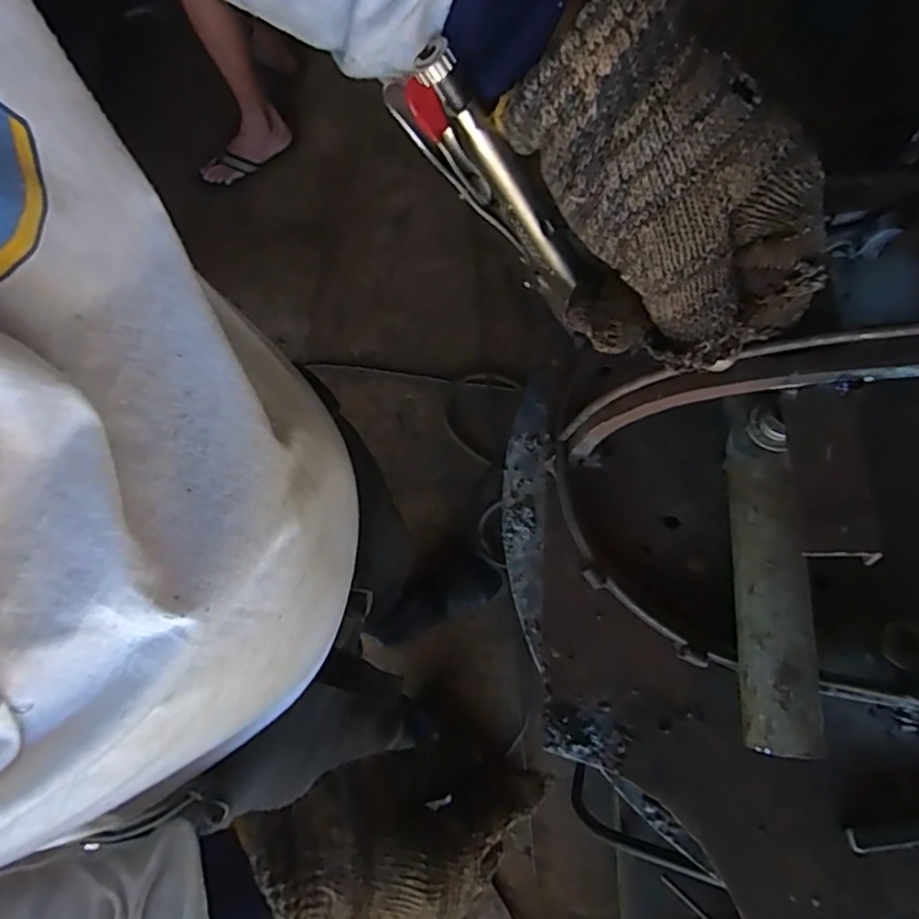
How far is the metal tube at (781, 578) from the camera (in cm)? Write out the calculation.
Opposite edges: (758, 396), (785, 757)
Physical span ~ 16.8 cm
Apparent span = sqrt((785 - 758)**2 + (757 - 396)**2) = 362 px
Focal length ~ 630 px
Distance from the camera = focal length * physical span / apparent span = 630 * 16.8 / 362 = 29.2 cm
